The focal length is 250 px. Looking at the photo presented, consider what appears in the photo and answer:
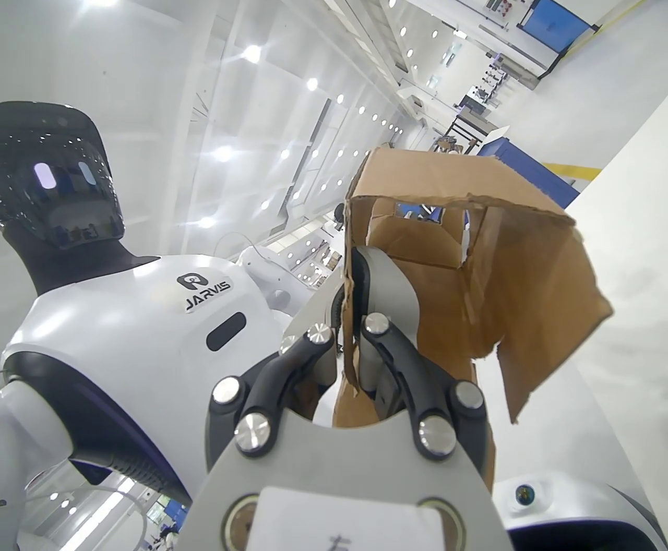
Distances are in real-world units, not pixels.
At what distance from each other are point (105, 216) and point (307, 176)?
6.023m

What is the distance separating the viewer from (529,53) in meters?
4.441

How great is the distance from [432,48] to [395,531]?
8348 millimetres

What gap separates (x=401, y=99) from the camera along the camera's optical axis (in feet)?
22.020

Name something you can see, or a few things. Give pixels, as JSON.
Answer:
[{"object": "carton", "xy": [469, 251]}]

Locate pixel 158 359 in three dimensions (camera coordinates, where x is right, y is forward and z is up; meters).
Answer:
(-0.191, 0.239, -0.097)

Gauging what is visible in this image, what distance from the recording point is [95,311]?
9.28 inches

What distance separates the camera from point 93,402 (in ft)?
0.673

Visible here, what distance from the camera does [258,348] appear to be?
0.349m

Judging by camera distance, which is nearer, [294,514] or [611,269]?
[294,514]

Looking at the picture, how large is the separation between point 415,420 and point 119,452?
333 millimetres

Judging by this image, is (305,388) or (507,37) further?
(507,37)

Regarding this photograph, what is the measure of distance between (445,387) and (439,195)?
6.1cm

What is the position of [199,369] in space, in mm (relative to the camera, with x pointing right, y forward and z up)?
(-165, 268, -117)

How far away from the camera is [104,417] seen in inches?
8.28

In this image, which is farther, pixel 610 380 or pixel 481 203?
pixel 610 380

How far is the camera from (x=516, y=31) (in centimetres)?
436.9

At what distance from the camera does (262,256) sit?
53.0 cm
